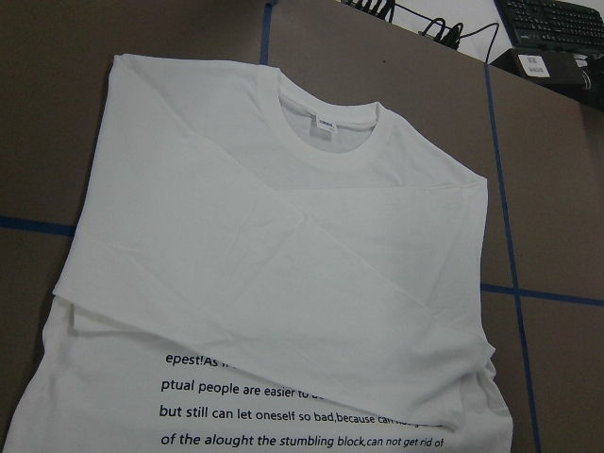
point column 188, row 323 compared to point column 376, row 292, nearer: point column 188, row 323
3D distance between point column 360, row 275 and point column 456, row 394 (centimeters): 18.4
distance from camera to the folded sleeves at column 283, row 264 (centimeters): 47.8
